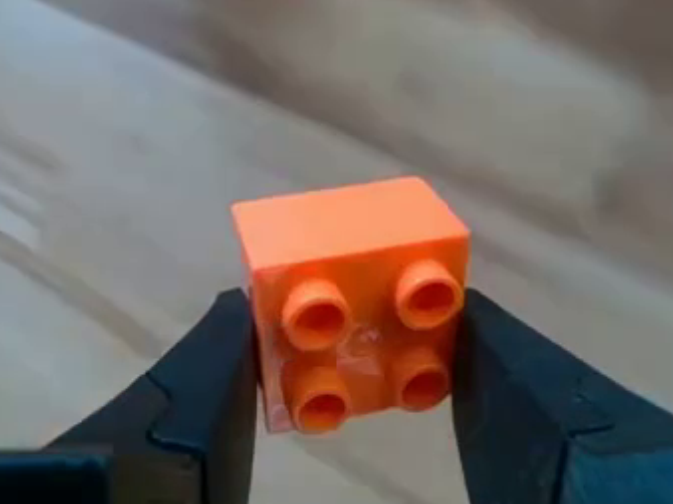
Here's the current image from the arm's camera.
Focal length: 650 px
**Question:** Check whether the width of the orange block @ (355,250) is under 56 millimetres. Reply YES or NO.
**Answer:** YES

**Question:** Tell me how far into the scene the orange block @ (355,250) sits, measured from the camera.
**Answer:** 90 millimetres

